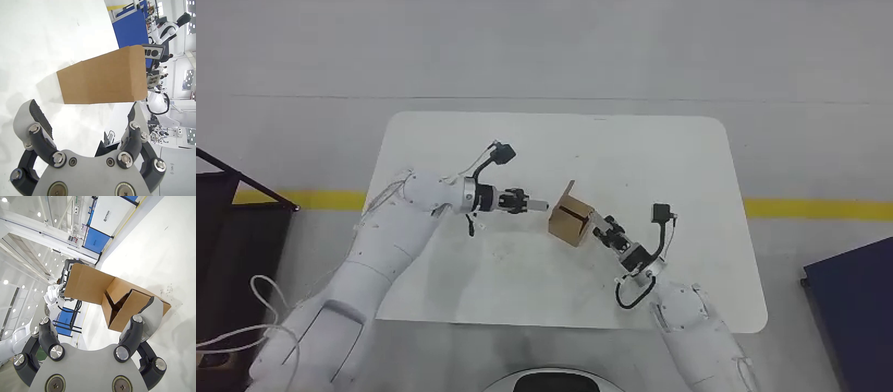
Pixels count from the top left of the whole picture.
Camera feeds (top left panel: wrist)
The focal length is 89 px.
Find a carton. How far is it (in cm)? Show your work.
Location: (104, 79)
Edges: (99, 56), (110, 102)
Apparent size = √((110 - 99)² + (102 - 56)²) = 47 px
Actual size ≈ 7.6 cm
Distance from the camera = focal length · actual size / apparent size = 89 · 7.6 / 47 = 14.4 cm
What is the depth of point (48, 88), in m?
0.19
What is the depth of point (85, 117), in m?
0.28
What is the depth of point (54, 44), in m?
0.20
